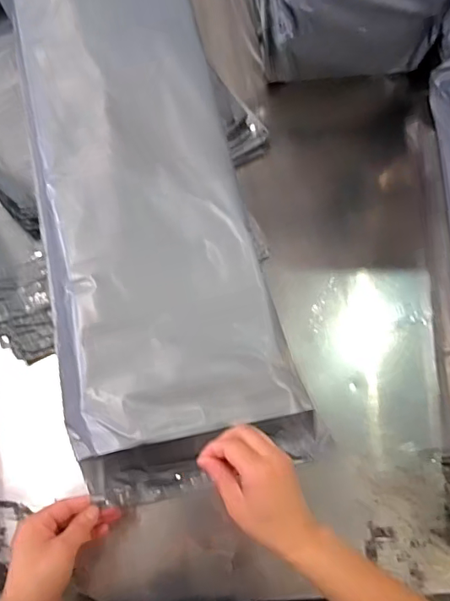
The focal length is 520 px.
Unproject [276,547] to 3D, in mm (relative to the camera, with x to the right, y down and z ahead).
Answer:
(43, 212, 430)

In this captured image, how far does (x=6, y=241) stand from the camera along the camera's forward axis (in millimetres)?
647

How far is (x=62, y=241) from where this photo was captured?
1.788 ft

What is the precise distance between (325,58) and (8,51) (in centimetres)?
44.0

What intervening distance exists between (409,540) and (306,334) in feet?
0.861

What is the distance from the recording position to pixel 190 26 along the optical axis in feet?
2.155

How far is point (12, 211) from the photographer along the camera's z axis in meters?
0.647

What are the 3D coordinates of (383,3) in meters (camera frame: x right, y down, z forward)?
(0.178, -0.333, 0.651)

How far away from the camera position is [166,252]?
54.7cm

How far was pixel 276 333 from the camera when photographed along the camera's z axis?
55.0 cm

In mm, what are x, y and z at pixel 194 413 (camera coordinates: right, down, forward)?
(-31, 112, 497)

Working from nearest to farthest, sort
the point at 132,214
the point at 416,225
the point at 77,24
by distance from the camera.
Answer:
the point at 132,214
the point at 77,24
the point at 416,225

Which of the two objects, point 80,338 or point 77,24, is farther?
point 77,24

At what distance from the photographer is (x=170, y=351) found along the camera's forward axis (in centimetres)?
50.9

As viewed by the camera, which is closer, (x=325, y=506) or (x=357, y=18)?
(x=325, y=506)

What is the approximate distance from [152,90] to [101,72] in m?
0.064

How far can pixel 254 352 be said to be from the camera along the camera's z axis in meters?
0.528

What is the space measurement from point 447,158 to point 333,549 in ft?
1.778

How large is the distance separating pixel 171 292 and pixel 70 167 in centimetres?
17.8

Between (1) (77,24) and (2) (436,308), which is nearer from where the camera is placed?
(1) (77,24)

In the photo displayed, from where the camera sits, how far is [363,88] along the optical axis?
0.815 meters

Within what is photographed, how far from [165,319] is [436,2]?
1.615 feet

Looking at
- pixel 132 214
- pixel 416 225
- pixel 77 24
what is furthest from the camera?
pixel 416 225
